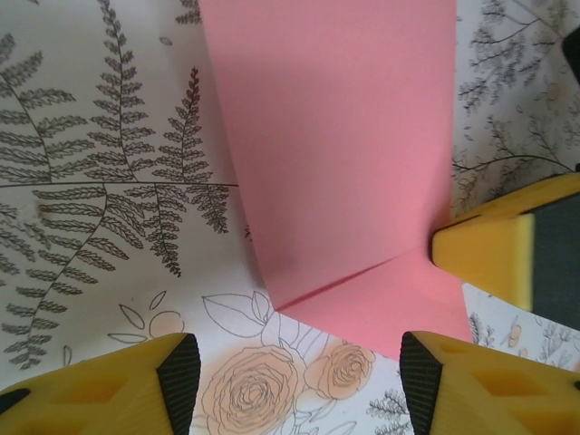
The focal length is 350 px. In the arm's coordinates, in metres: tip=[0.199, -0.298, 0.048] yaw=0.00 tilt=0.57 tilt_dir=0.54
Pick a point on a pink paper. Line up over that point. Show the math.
Pink paper: at (335, 88)
Going straight down, the gripper lands at: (252, 303)
Error right in the image ~ 0.032 m
Error up in the image ~ 0.073 m
Image right, in the arm's axes = (cos(yaw), sin(yaw)) = (cos(0.00), sin(0.00)) = (1.000, 0.000)
Image up, in the arm's axes = (-sin(yaw), cos(yaw)) = (0.000, 1.000)
Move = error right * image right + error up * image up = 0.032 * (1.000, 0.000) + 0.073 * (0.000, 1.000) = (0.032, 0.073) m
New position = tip + move = (0.199, -0.298) + (0.032, 0.073) = (0.231, -0.225) m
Length of the move = sqrt(0.032**2 + 0.073**2) = 0.080 m
Lined up already (within 0.02 m)? 0.080 >= 0.02, so no
